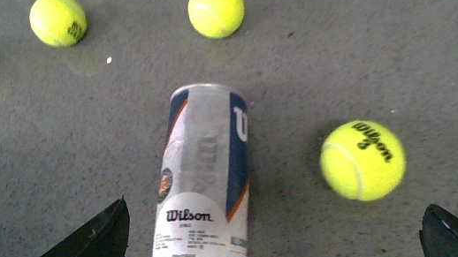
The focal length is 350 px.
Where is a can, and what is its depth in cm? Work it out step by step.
Pixel: (200, 209)
Endpoints: (156, 211), (247, 213)
Size in pixels = √((247 - 156)² + (213 - 211)²) = 91 px
Real size ≈ 7.1 cm
Depth = focal length × real size / size in pixels = 350 × 7.1 / 91 = 27.3 cm
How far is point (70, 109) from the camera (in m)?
0.443
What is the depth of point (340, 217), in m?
0.310
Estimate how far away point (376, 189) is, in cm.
27.2
